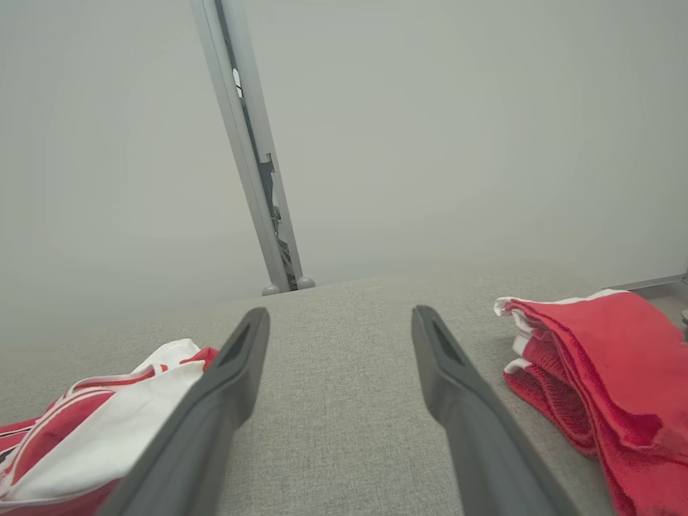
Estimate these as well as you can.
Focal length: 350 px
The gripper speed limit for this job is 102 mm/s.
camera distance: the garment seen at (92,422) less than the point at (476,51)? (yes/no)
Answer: yes
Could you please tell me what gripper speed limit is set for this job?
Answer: The gripper speed limit is 102 mm/s.
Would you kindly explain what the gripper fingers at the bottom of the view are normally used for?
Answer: They are normally used for grasping and holding objects.
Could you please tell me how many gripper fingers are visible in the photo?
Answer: There are two gripper fingers visible.
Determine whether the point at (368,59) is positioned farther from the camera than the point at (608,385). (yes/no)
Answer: yes
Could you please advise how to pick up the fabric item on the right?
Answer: Pinch it gently and keep the folds together.
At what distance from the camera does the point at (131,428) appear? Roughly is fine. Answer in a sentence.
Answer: Measured from the camera, the point at (131,428) is 7 inches away.
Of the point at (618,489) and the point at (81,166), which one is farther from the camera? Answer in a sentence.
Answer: In this photo, of the point at (81,166) and the point at (618,489), the more distant one is the point at (81,166).
